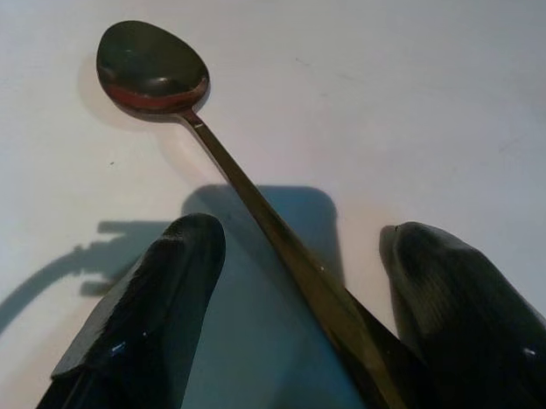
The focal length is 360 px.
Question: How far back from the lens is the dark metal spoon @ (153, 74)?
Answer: approx. 13.7 centimetres

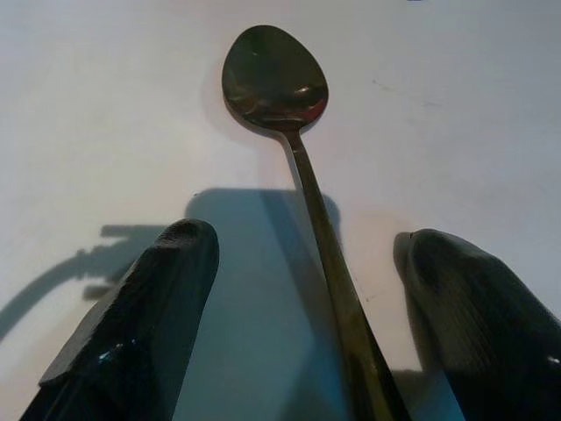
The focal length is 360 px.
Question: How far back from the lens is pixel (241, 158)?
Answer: approx. 13.0 centimetres

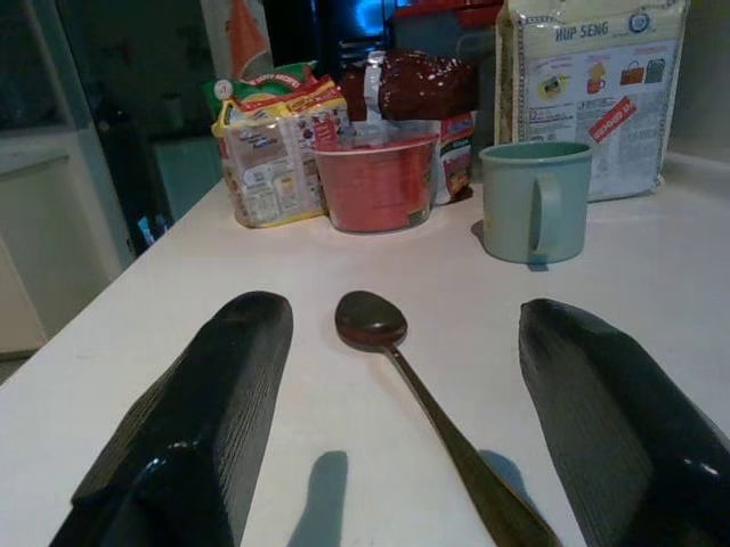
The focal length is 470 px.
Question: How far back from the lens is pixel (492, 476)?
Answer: approx. 17.8 centimetres

